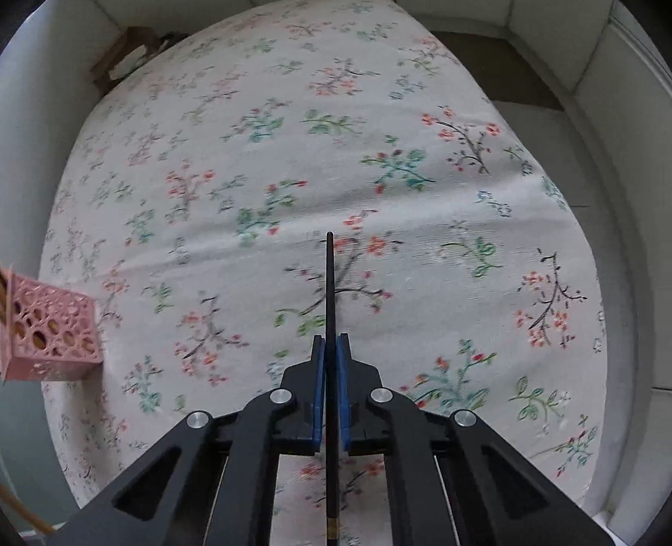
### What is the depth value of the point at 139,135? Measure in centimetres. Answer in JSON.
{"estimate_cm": 20.7}

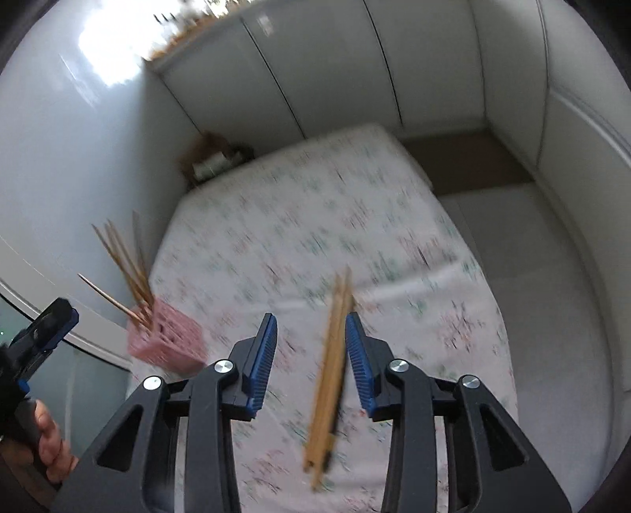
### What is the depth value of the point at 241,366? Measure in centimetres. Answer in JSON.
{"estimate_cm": 8.0}

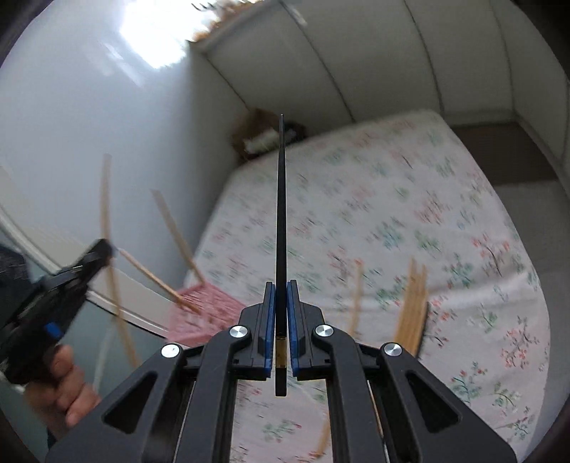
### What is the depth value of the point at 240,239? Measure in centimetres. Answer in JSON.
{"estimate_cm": 42.3}

